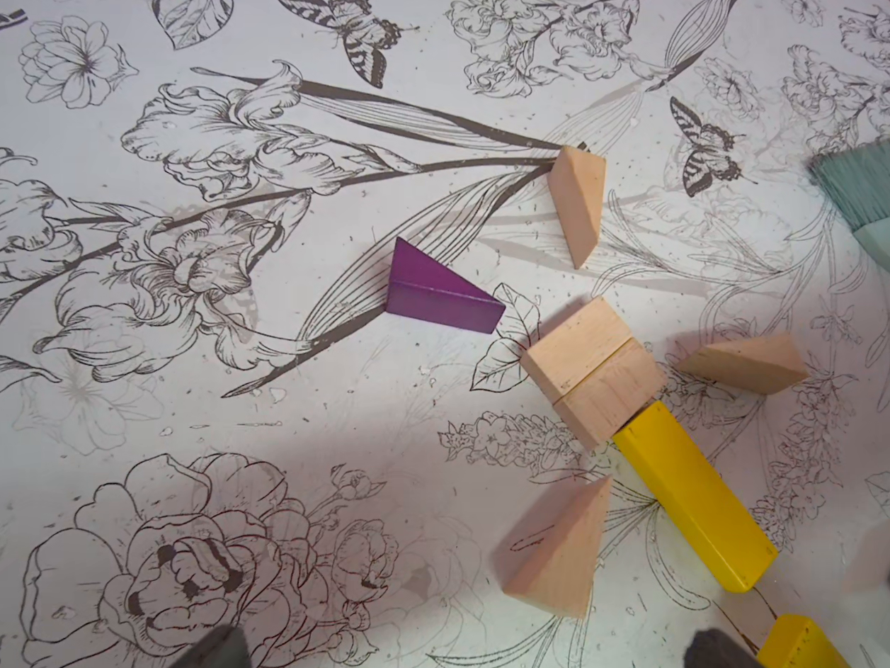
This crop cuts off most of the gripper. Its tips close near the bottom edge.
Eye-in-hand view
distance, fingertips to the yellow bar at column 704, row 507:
18.4 cm
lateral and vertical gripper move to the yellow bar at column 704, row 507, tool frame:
right 11.6 cm; down 7.0 cm
